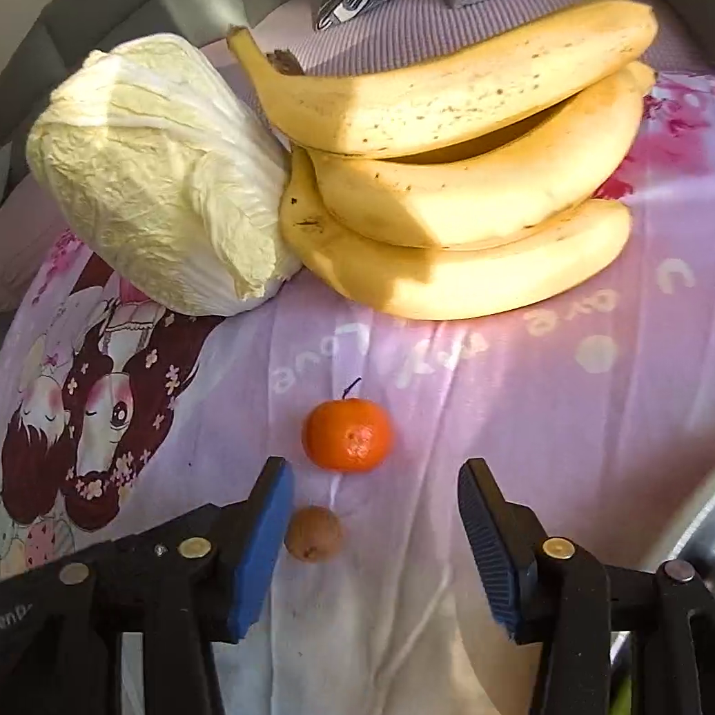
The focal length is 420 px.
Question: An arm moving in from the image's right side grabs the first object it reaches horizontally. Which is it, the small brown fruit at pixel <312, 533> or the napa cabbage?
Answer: the small brown fruit

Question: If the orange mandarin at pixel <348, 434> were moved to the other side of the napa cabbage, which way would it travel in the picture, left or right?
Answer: left

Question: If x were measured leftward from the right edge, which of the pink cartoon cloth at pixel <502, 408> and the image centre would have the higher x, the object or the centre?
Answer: the centre

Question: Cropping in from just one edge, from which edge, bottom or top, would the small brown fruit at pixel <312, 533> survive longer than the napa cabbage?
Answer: top

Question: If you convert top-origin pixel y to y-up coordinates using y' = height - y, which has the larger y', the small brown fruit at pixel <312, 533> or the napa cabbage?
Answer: the napa cabbage

